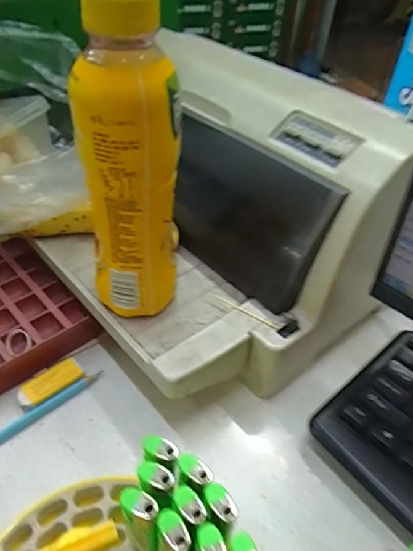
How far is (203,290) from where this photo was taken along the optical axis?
0.380m

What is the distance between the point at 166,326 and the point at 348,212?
15.7 centimetres

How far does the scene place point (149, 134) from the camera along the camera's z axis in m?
0.266

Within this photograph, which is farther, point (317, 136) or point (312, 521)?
point (317, 136)

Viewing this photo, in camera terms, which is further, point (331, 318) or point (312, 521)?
point (331, 318)

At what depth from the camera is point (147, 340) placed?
33.4 cm

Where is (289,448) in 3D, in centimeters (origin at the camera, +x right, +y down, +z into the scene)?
(6.1, 12.7, 33.5)

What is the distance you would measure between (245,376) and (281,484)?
0.263ft

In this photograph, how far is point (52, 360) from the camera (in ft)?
1.226

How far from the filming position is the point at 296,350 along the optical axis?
1.173ft

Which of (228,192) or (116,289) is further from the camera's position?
(228,192)

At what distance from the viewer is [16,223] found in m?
0.378

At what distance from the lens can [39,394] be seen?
346 mm

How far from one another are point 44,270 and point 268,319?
0.211 m

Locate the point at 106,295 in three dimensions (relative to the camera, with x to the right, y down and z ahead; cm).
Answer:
(-7.7, 1.6, 34.8)

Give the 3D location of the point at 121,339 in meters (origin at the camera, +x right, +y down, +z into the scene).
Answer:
(-0.063, 0.047, 0.334)

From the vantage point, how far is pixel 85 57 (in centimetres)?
25.6

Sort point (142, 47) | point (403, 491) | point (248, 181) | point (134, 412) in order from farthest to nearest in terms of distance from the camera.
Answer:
1. point (248, 181)
2. point (134, 412)
3. point (403, 491)
4. point (142, 47)

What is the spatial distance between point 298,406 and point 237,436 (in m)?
0.055

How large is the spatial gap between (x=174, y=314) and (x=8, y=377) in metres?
0.138

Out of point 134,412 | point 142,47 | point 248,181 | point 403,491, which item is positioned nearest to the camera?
point 142,47

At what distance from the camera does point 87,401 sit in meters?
0.353

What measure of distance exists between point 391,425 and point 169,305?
183 millimetres
